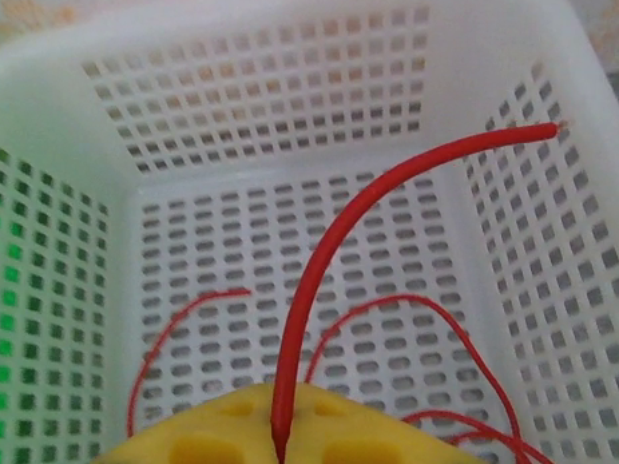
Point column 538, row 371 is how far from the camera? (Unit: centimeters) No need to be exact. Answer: Its depth is about 23 cm.
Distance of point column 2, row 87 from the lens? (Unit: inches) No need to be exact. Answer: About 9 in from the camera.
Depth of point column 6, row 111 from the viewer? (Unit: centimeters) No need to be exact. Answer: Its depth is about 23 cm.
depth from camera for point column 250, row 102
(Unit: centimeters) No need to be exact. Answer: Depth: 27 cm.
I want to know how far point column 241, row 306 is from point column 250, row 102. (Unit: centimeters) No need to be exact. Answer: I get 11 cm.
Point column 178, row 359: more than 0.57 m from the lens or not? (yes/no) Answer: No.
